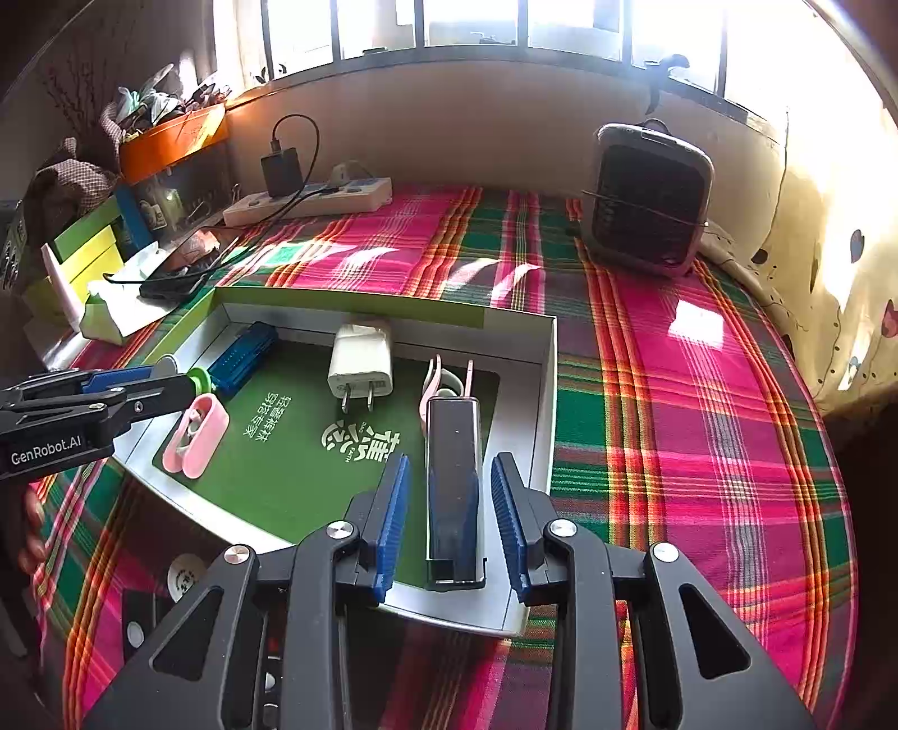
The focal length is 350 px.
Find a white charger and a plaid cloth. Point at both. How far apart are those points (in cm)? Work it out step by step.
White charger: at (360, 371), depth ≈ 16.9 cm
Plaid cloth: at (690, 437), depth ≈ 15.9 cm
Difference in the image plane ≈ 18.6 cm
Depth difference = 16.9 - 15.9 = 1.0 cm
Straight-line distance = √(difference in the image plane² + depth difference²) = √(18.6² + 1.0²) = 18.6 cm
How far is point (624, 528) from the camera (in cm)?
13.0
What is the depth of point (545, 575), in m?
0.067
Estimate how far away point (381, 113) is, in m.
0.392
